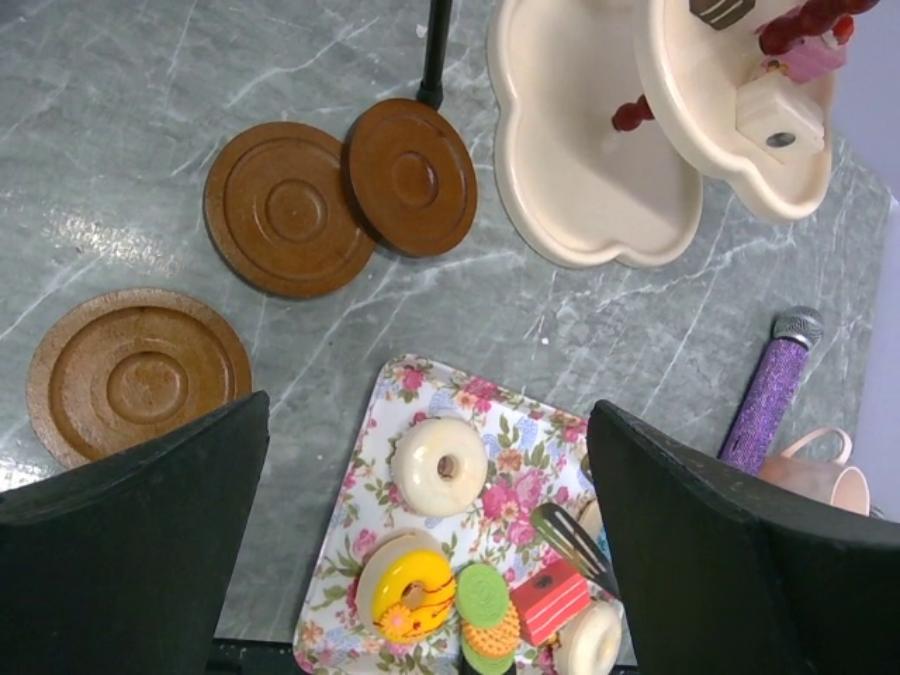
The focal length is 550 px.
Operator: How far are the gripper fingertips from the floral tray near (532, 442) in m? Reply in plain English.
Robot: approx 0.318 metres
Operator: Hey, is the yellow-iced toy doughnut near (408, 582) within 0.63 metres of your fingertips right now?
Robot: Yes
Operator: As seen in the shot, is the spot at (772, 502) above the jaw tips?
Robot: No
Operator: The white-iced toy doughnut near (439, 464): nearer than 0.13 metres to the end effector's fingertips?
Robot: No
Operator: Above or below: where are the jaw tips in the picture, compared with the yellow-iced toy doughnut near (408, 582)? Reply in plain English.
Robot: The jaw tips appear above the yellow-iced toy doughnut near (408, 582) in the picture.
